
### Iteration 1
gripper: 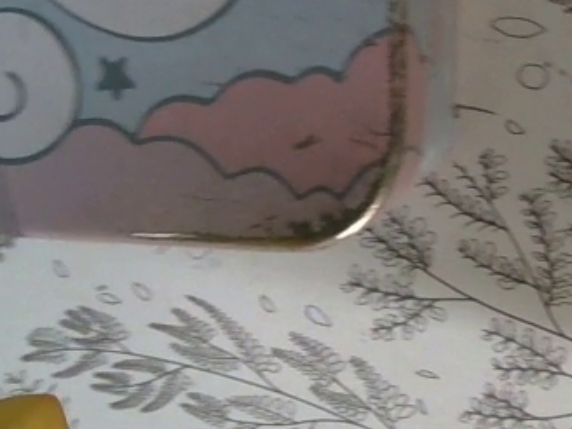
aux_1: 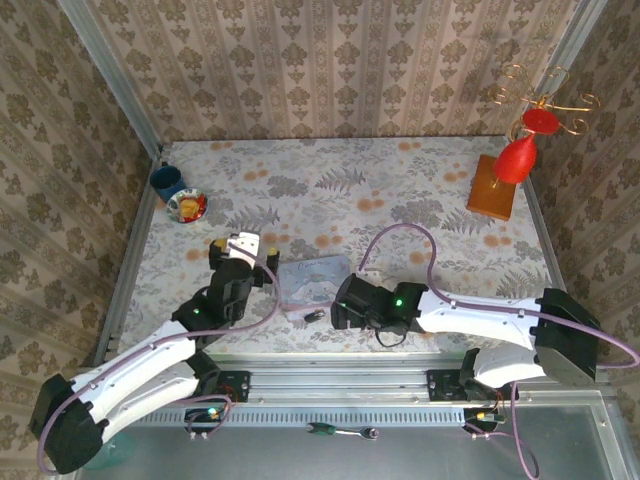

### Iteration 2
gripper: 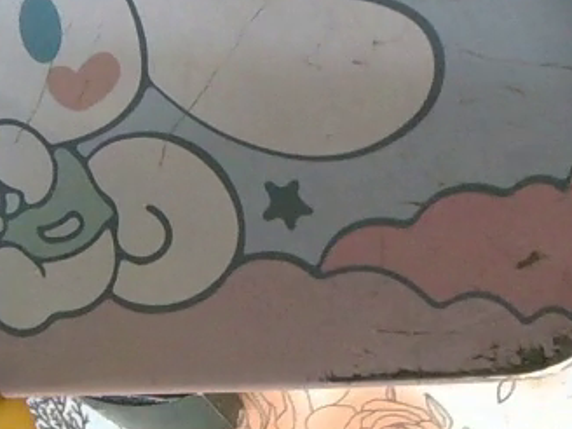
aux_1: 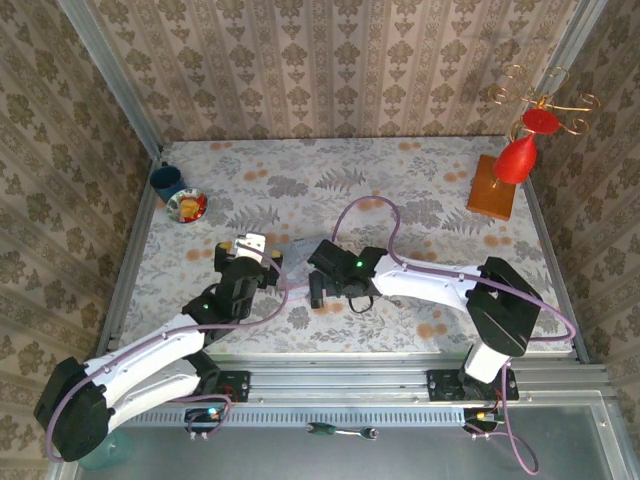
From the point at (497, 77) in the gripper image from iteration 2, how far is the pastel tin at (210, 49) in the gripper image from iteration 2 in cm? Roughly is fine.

3 cm

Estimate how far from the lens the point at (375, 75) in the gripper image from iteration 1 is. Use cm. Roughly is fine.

8 cm

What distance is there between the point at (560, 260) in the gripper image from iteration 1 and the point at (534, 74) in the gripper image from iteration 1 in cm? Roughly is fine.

4 cm

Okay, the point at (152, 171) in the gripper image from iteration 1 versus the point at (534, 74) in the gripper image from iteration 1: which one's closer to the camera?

The point at (152, 171) in the gripper image from iteration 1

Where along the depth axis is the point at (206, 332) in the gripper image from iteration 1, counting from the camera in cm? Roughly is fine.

18 cm

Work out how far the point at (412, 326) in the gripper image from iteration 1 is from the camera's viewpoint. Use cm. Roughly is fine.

16 cm

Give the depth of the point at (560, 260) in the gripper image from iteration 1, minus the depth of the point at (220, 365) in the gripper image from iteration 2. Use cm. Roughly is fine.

6 cm

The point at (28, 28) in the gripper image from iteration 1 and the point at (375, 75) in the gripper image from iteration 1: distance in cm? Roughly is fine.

5 cm

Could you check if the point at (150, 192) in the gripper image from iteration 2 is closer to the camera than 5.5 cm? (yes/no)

No

